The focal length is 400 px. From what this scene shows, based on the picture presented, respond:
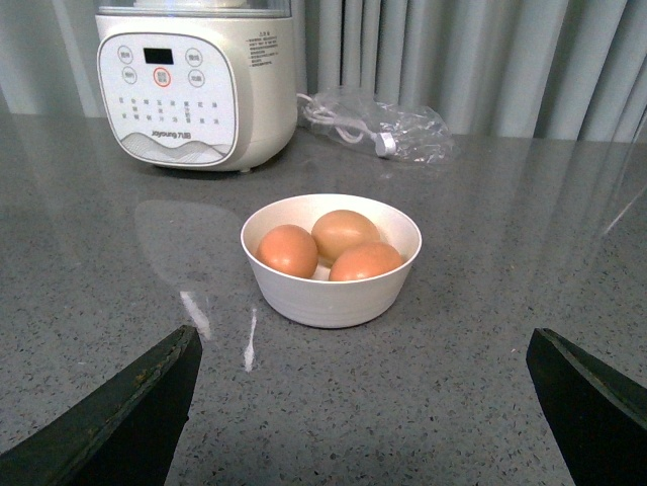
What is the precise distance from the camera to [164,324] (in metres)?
0.26

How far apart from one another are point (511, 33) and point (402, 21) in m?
0.17

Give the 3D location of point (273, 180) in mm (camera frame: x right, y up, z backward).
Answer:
(-59, 79, -471)

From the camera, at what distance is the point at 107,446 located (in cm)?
6.7

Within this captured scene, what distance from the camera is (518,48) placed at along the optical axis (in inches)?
23.98

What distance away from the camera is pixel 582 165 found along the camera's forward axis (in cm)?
54.3

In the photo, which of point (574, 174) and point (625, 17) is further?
point (625, 17)

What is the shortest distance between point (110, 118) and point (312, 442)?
1.330ft

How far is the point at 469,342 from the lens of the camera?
24.4 cm

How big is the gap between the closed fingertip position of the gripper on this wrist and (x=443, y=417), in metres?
0.13

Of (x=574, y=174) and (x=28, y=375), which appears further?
(x=574, y=174)

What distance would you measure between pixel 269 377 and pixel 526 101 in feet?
2.05

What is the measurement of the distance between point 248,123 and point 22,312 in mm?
265

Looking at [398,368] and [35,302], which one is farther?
[35,302]

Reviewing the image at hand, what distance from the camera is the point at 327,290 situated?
220mm

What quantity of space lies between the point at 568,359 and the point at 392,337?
6.54 inches

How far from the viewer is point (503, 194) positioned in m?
0.45

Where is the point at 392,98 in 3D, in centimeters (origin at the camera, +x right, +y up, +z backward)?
(10.9, 23.9, -64.3)

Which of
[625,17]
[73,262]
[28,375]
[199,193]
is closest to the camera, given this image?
[28,375]

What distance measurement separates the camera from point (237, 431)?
19.1 cm

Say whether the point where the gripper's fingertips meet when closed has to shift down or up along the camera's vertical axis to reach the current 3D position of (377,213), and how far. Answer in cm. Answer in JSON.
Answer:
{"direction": "up", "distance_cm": 4.9}

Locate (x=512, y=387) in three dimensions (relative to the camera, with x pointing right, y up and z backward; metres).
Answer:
(0.101, -0.075, -0.215)

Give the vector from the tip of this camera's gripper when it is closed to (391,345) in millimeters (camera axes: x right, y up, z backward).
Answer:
(32, -36, -141)

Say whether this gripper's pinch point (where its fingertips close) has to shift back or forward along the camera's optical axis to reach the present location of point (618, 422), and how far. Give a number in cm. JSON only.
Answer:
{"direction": "back", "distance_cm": 2.8}

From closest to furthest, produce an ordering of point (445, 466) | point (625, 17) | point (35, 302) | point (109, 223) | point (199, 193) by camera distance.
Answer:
point (445, 466)
point (35, 302)
point (109, 223)
point (199, 193)
point (625, 17)

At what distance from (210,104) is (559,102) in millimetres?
560

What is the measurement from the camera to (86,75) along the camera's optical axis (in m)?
0.68
